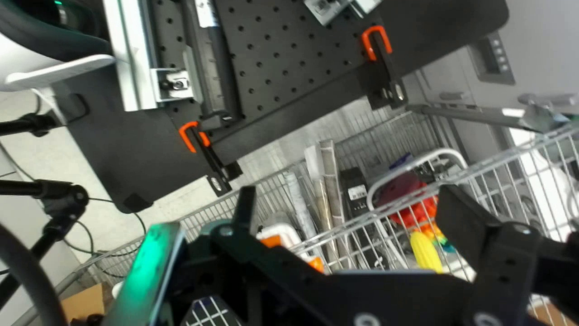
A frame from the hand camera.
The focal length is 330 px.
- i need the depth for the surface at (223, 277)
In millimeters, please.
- 110 millimetres
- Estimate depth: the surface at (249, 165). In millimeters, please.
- 1182 millimetres
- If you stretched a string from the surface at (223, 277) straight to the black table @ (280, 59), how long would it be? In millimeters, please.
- 373 millimetres
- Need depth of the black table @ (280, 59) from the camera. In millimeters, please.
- 438 millimetres
